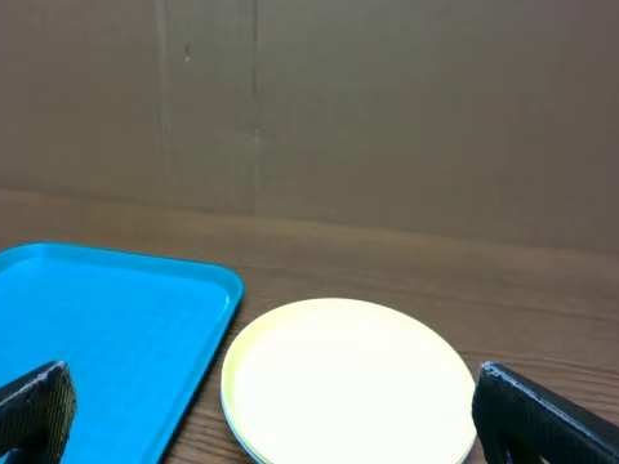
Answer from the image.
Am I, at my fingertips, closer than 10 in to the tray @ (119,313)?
no
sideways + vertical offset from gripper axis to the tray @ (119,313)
left: 6.1 in, down: 7.0 in
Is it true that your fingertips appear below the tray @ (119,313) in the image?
yes
